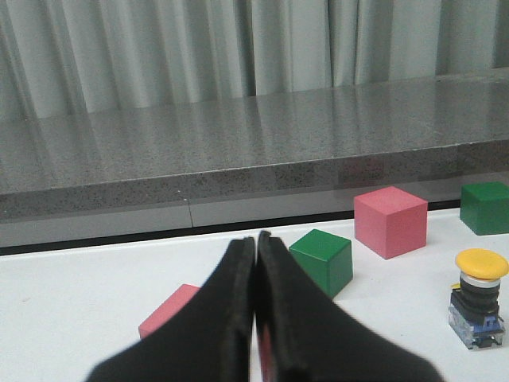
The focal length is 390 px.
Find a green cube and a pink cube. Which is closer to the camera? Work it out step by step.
Green cube: pixel (322, 254), depth: about 39.7 cm
Pink cube: pixel (391, 215), depth: about 44.4 cm
Depths: 39.7 < 44.4
Answer: green cube
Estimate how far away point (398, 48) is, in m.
1.156
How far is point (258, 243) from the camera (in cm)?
11.7
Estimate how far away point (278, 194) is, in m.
0.556
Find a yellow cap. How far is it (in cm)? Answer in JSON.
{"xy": [485, 264], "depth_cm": 31.5}
